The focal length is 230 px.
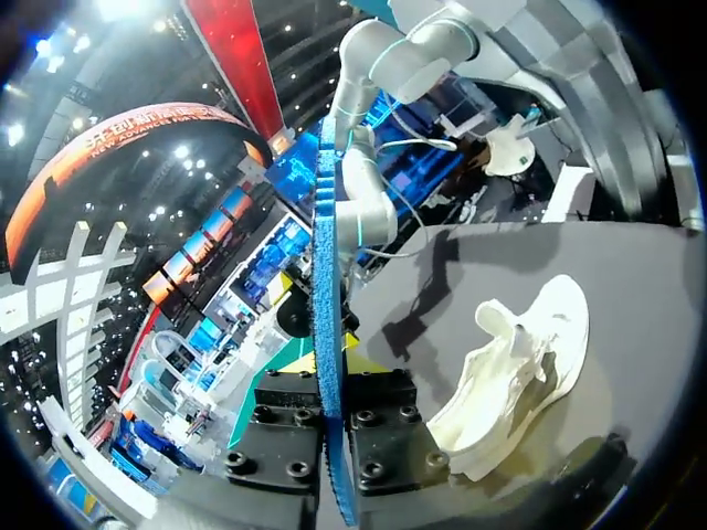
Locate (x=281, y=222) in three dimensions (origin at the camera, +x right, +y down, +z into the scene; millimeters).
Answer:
(-1773, -1144, 6163)

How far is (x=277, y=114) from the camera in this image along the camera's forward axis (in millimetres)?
4623

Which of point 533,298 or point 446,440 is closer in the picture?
point 446,440

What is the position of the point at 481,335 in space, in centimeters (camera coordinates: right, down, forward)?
(23.9, 12.5, 35.2)

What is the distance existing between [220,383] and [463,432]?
5.725 metres

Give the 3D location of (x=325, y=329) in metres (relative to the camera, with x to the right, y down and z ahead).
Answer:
(-0.006, 0.020, 0.068)

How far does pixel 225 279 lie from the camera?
591.9 centimetres

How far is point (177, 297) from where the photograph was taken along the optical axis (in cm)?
547.9

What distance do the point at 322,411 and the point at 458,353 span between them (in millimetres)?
379

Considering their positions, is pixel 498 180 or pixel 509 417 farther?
pixel 498 180

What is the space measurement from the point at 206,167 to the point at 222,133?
3.538 ft

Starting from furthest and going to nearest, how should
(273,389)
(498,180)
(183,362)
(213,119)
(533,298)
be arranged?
(183,362)
(213,119)
(498,180)
(533,298)
(273,389)

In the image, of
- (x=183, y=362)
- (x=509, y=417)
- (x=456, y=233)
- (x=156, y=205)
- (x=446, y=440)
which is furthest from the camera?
(x=183, y=362)

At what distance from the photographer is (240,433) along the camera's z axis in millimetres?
468

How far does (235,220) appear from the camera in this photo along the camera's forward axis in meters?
5.995

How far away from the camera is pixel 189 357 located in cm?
496.0

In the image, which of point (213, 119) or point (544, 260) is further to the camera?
point (213, 119)

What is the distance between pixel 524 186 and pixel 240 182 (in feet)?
22.001

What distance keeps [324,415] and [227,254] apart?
6750mm

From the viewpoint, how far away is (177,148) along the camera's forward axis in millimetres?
3551

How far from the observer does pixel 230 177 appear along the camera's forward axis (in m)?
5.912

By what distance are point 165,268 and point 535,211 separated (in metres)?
8.046

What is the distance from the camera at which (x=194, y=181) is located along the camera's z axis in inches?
191.98
